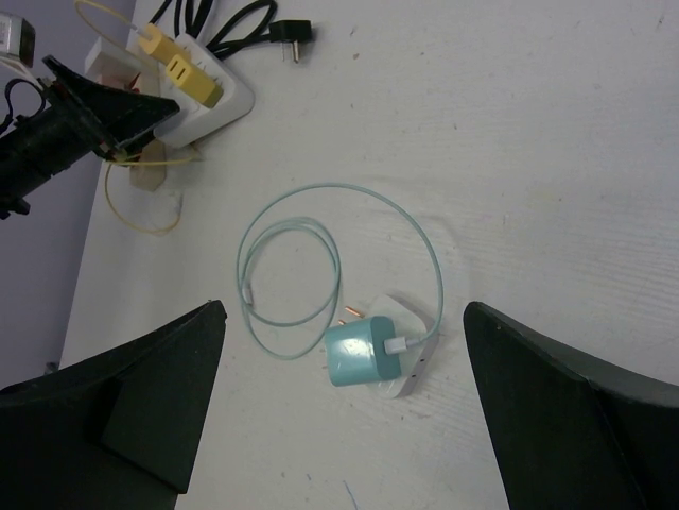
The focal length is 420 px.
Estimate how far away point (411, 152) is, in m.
0.32
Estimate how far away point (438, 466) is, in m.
0.27
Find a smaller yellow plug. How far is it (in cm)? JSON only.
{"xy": [192, 80], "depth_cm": 41.8}
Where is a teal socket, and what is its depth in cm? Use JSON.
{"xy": [359, 360], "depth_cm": 27.2}
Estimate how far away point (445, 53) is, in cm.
31.3
